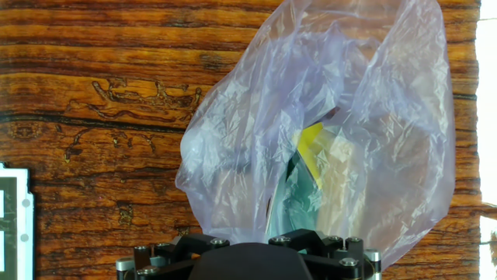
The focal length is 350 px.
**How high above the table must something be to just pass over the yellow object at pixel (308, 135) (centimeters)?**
11.0

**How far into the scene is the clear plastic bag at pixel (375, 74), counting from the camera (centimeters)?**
34.8

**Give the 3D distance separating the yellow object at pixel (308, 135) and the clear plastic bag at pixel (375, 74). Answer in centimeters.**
9.3

